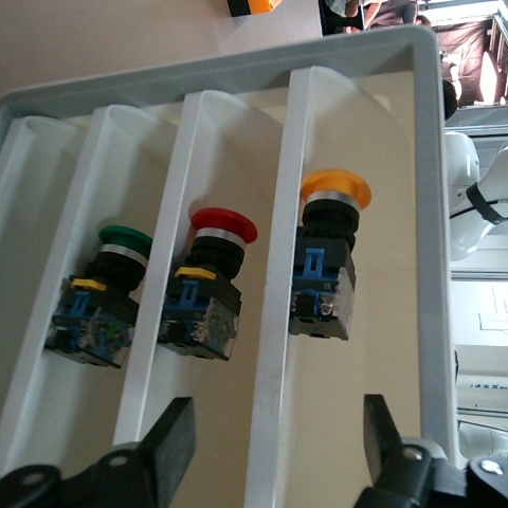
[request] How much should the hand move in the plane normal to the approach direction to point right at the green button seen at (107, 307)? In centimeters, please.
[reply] You'd move 9.5 cm left and 3.2 cm up.
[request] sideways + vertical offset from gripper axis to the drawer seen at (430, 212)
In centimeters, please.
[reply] Move 6.3 cm right and 8.1 cm up.
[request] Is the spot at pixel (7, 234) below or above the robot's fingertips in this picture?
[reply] In the picture, the spot at pixel (7, 234) is above the robot's fingertips.
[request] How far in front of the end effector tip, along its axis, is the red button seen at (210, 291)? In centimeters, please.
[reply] 3.6 cm in the pointing direction.
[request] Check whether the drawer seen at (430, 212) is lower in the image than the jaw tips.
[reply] No.
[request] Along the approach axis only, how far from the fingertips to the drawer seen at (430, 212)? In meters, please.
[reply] Looks like 0.017 m.
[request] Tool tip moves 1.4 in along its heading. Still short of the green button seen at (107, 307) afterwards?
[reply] Yes
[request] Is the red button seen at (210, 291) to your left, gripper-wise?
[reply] Yes
